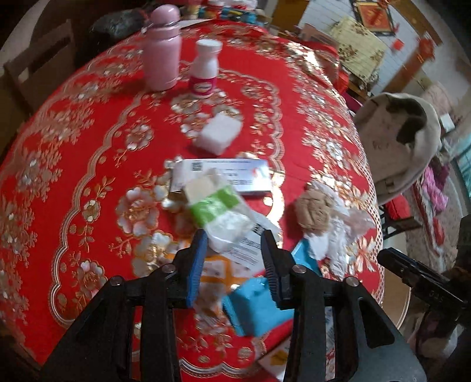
The camera sees the blue packet at pixel (256,306) at a depth of 15.2 centimeters.
In camera coordinates, the pink flask at pixel (161,48) has a depth of 20.6 centimeters.
The estimated distance from the white pill bottle at pixel (206,69) to the pink flask at pixel (161,48) is 8.7 centimeters.
Measured in 3D, the distance from the red floral tablecloth at pixel (88,123) to the blue packet at pixel (256,306) is 35.8 centimeters.
